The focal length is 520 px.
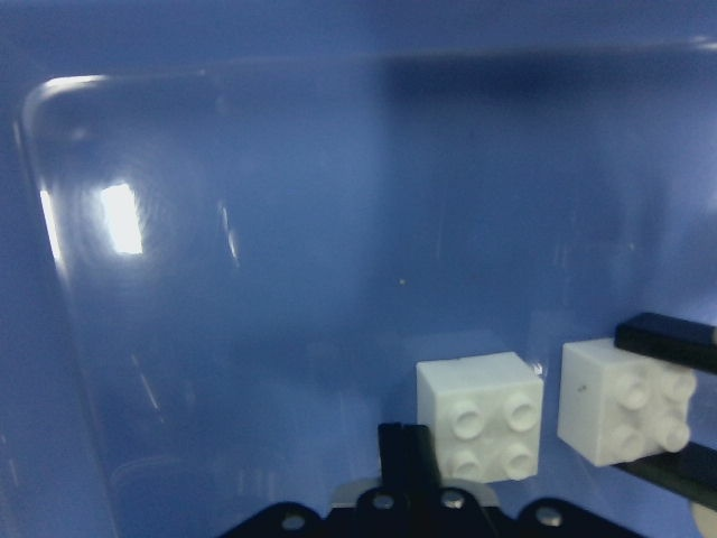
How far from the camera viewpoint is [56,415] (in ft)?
0.48

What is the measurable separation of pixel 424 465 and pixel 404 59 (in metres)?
0.10

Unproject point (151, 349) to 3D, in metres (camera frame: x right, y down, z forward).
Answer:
(-0.059, 0.023, 0.145)

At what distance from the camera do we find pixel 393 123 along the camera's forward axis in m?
0.14

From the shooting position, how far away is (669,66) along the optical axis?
14.7cm

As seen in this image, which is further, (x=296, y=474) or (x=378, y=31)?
(x=296, y=474)

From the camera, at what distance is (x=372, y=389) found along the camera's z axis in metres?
0.16

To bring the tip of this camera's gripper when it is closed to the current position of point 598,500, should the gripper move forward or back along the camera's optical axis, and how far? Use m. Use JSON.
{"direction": "forward", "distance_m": 0.027}

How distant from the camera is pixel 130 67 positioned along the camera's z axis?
0.12 m

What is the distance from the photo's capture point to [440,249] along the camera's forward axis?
15.1cm

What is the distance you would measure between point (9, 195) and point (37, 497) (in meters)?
0.09

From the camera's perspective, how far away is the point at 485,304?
0.16 meters

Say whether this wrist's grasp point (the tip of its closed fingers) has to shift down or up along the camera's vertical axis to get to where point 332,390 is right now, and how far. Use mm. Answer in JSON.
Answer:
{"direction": "up", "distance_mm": 21}

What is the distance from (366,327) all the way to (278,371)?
29 millimetres

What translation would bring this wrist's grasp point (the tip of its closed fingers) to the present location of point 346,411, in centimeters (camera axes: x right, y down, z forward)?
(-1.7, -1.4, 0.0)

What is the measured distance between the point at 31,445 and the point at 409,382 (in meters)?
0.11

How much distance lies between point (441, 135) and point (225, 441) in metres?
0.11

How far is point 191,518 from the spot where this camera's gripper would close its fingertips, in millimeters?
69

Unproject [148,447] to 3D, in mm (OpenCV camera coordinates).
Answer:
(-64, 53, 153)

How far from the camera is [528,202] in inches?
5.95

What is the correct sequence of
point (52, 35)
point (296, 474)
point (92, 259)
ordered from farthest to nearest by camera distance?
point (296, 474), point (92, 259), point (52, 35)

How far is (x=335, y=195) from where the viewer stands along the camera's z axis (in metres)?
0.14

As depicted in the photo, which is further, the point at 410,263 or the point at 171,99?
the point at 410,263

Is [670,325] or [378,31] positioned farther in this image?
[670,325]

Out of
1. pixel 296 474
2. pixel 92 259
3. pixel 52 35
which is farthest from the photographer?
pixel 296 474

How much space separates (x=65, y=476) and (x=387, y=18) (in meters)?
0.15

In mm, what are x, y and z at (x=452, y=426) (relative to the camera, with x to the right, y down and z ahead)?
(24, 44, 143)
